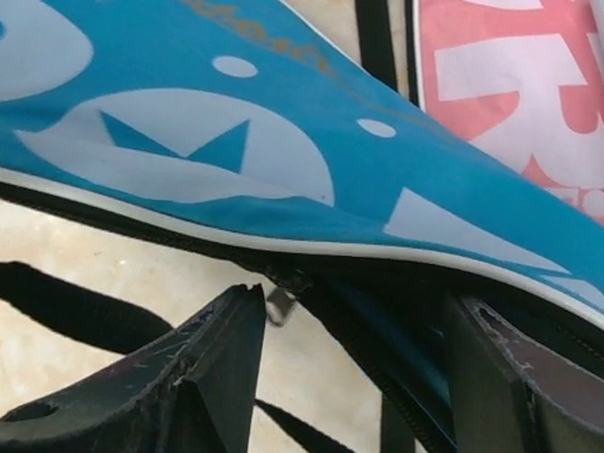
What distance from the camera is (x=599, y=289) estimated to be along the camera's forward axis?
0.632 ft

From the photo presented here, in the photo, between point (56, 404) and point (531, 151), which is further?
point (531, 151)

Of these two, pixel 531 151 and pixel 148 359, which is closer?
pixel 148 359

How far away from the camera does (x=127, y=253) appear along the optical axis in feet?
1.07

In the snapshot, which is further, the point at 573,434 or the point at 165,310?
the point at 165,310

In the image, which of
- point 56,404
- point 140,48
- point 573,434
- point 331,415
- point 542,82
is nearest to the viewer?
point 573,434

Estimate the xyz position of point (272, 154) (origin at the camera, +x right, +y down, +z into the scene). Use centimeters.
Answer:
(-0.9, -2.5, 20.3)

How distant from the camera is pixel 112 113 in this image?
19.7 cm

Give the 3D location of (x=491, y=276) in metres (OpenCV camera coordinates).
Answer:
(0.043, 0.011, 0.130)

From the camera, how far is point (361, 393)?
0.31 metres

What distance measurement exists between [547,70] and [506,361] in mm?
230

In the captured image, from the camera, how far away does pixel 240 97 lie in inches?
8.89

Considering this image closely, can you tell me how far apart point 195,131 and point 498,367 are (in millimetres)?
141

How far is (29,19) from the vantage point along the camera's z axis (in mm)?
216

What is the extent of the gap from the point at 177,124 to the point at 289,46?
9.8cm

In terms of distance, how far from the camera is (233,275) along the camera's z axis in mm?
319

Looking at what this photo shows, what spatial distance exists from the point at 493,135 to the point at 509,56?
4.0 centimetres

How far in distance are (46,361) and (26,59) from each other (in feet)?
0.60

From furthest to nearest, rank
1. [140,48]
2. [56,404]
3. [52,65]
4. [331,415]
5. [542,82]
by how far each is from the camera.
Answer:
[331,415] → [542,82] → [140,48] → [52,65] → [56,404]

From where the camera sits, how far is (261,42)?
0.27 m

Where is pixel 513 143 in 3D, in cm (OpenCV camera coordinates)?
(10.6, -4.1, 28.3)

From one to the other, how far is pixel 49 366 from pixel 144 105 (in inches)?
7.29

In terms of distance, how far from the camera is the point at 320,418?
30.7 centimetres
